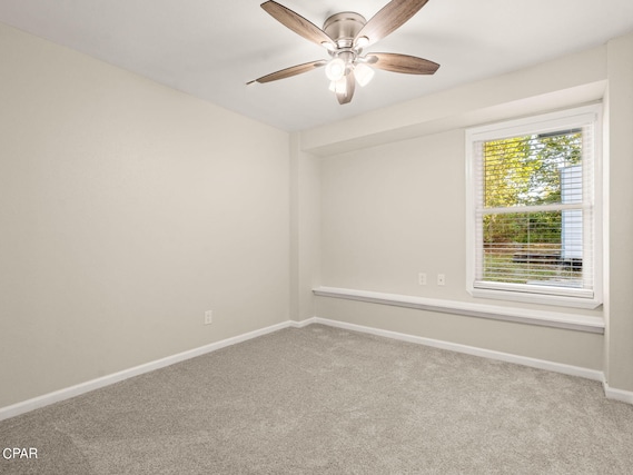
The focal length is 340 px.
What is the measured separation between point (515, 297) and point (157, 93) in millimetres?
3604

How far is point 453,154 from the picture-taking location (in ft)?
11.4

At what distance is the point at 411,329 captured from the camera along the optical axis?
3.65 metres

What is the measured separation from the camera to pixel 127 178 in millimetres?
2711

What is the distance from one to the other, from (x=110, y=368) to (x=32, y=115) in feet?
6.07

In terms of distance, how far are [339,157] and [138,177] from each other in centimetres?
240

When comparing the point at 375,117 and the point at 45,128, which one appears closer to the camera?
the point at 45,128

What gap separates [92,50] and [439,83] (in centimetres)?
269

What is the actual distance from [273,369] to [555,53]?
3240 millimetres

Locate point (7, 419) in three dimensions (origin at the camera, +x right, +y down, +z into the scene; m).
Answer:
(-1.89, 1.11, 2.09)

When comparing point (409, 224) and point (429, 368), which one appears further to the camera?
point (409, 224)

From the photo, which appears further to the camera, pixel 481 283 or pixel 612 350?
pixel 481 283

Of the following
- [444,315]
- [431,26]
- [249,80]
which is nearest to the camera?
[431,26]

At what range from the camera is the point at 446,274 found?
3544 mm

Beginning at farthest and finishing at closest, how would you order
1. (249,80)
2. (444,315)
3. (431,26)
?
1. (444,315)
2. (249,80)
3. (431,26)

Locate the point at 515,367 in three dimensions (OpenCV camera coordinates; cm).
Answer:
(168, 110, 292)

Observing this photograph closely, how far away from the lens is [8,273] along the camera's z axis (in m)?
2.12

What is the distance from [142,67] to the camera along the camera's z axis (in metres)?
2.64

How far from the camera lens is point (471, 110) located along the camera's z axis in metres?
2.97

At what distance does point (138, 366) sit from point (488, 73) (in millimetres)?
3693

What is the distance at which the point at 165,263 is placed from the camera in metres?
2.96

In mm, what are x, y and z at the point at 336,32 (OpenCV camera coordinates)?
(124, -1265, 2130)

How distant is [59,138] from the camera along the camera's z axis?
2333 millimetres
